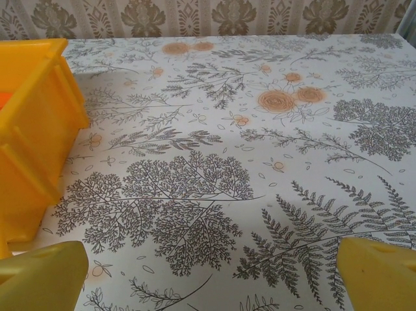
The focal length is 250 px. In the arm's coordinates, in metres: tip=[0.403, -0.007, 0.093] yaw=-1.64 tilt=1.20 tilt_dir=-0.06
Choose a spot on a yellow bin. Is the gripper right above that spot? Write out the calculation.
Yellow bin: at (32, 116)
Going straight down, the gripper lands at: (217, 306)
Error right in the image ≈ -0.126 m
Error up in the image ≈ 0.105 m
Image right, in the arm's axes = (cos(yaw), sin(yaw)) = (cos(-1.64), sin(-1.64)) = (-0.069, -0.998)
Image up, in the arm's axes = (-sin(yaw), cos(yaw)) = (0.998, -0.069)
Move = error right × image right + error up × image up = -0.126 × (-0.069, -0.998) + 0.105 × (0.998, -0.069) = (0.113, 0.119) m
New position = tip + move = (0.403, -0.007) + (0.113, 0.119) = (0.516, 0.112) m
Length of the move = √(0.113² + 0.119²) = 0.164 m
Lined up (within 0.02 m)? 0.164 ≥ 0.02, so no
